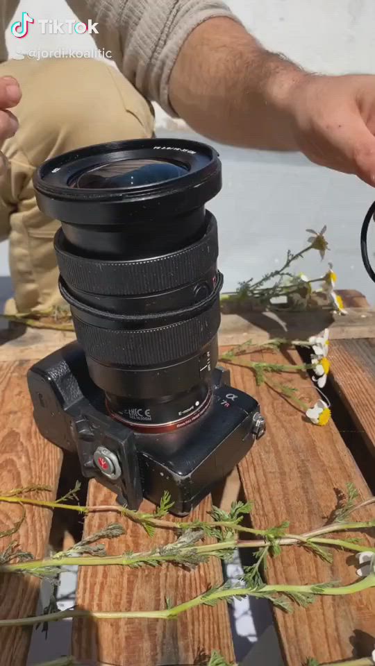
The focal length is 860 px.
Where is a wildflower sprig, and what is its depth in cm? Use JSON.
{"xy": [291, 284], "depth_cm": 68.3}
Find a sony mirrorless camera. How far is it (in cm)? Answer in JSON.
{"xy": [142, 322], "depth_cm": 42.8}
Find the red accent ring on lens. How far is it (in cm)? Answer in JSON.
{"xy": [164, 425], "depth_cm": 46.5}
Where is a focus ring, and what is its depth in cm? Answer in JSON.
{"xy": [139, 268], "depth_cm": 41.2}
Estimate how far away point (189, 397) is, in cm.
46.9
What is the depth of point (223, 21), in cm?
68.5
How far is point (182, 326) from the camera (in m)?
0.434
